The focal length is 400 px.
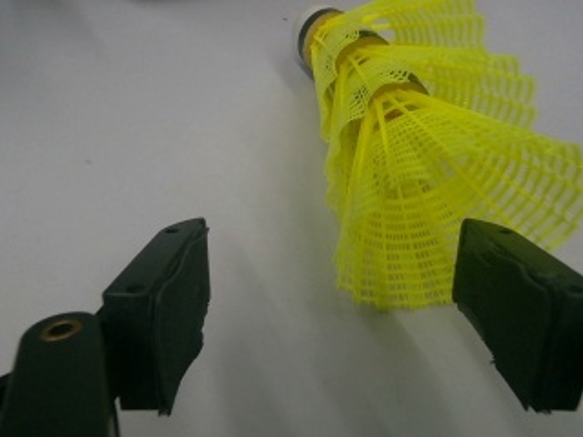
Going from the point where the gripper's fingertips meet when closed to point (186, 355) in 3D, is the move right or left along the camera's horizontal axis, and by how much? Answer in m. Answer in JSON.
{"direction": "left", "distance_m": 0.031}

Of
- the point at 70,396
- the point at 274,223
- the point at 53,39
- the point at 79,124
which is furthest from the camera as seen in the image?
the point at 53,39

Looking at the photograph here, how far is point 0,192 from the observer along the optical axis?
135 mm

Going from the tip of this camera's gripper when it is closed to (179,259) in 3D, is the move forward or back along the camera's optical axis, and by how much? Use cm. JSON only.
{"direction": "back", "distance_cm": 3.5}

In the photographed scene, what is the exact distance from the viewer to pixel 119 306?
63 mm

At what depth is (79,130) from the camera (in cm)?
15.2

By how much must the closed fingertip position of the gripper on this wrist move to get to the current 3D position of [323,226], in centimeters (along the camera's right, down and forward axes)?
(0.0, -0.6, 2.1)

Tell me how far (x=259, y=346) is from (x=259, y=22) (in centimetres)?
16.2

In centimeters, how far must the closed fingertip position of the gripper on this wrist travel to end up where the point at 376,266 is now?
1.9

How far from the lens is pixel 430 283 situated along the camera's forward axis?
0.120m

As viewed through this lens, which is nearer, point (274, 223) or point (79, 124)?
point (274, 223)

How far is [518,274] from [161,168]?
0.118 metres

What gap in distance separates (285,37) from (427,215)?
12.2 centimetres

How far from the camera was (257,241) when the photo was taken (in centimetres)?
12.9

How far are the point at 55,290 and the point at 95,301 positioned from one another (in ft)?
0.042

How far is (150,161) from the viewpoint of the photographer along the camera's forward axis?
5.73 inches

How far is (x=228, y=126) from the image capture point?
0.157 metres

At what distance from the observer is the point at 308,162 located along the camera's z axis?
14.9 centimetres

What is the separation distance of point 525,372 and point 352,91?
0.280 feet

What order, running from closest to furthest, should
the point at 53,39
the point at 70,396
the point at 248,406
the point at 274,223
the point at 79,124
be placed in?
the point at 70,396 < the point at 248,406 < the point at 274,223 < the point at 79,124 < the point at 53,39

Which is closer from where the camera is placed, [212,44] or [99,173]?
[99,173]

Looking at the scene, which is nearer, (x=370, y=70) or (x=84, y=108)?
(x=370, y=70)

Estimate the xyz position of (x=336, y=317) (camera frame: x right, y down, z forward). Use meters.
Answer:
(0.013, 0.029, 0.116)

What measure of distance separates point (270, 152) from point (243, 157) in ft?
0.035

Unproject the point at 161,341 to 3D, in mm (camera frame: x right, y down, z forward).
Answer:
(-21, 20, 65)

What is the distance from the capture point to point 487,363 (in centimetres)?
11.0

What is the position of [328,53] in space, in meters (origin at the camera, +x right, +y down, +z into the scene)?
(0.013, -0.058, 0.138)
